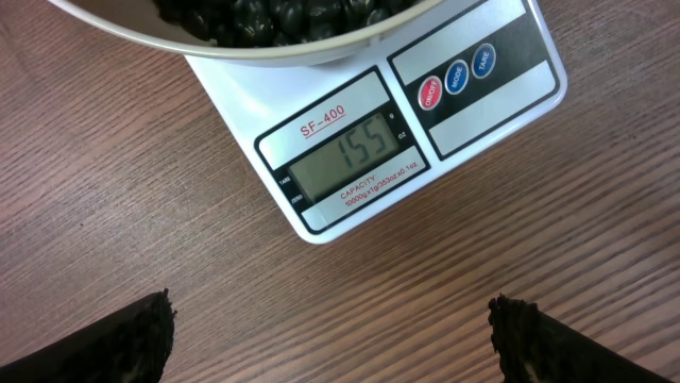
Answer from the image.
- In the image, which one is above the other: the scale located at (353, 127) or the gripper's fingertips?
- The scale located at (353, 127) appears above the gripper's fingertips in the image.
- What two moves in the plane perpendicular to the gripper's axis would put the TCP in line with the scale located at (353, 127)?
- Shift 6 millimetres to the right and 28 millimetres up.
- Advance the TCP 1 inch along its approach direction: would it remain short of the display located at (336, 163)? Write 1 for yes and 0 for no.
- 1
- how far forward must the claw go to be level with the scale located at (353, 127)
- 89 millimetres more.
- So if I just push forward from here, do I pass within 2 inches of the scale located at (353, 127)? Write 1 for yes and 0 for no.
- 1
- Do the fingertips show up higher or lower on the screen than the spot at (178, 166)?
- In the camera image, the fingertips appear lower than the spot at (178, 166).
